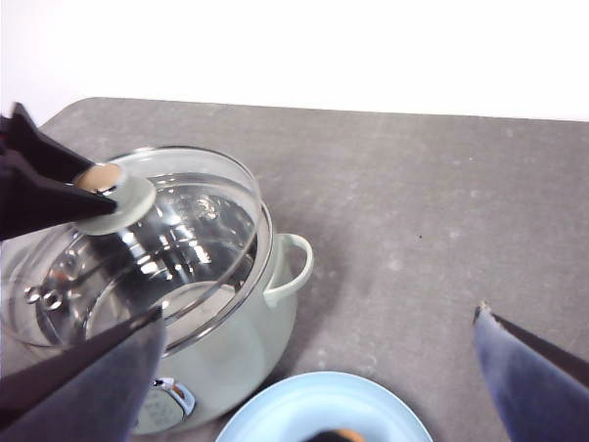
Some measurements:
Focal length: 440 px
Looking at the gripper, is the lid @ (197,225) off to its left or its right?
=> The lid @ (197,225)? left.
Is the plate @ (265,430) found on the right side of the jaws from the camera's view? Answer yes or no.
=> no
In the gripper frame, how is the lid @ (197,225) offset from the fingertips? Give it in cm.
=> Shift 13.7 cm left, 9.7 cm down and 34.7 cm forward.
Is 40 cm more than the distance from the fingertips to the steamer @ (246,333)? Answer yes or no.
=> yes
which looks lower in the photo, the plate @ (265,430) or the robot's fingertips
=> The plate @ (265,430) is lower in the photo.
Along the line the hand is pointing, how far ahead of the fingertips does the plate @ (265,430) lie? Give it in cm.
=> Something like 19.6 cm.
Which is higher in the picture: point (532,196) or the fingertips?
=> Point (532,196) is higher in the picture.
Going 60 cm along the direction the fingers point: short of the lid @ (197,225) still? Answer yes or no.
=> no
